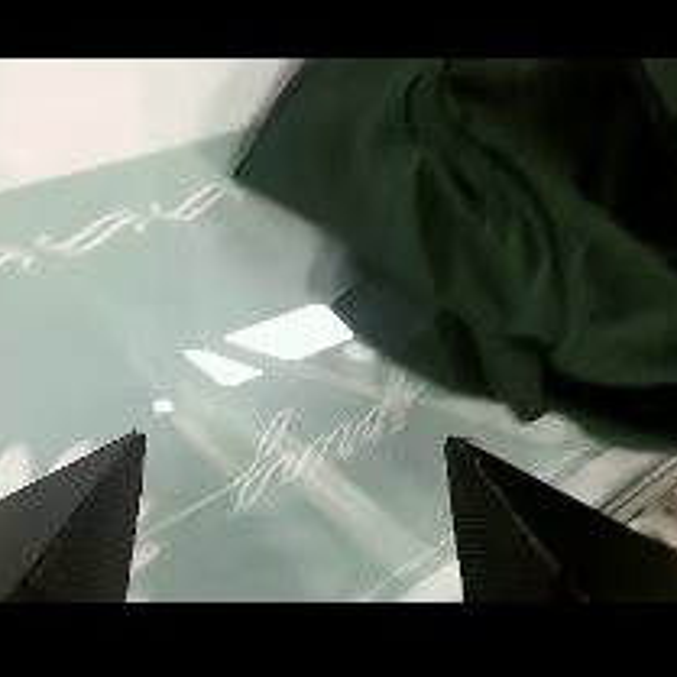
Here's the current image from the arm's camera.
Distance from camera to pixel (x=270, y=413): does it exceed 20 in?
no
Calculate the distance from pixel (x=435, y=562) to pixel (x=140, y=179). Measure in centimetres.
around 28.3 cm
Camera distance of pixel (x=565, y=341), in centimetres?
around 29.6 cm
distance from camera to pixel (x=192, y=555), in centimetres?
around 30.5 cm
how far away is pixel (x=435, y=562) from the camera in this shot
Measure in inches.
around 16.9 in
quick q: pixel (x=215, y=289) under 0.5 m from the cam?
yes
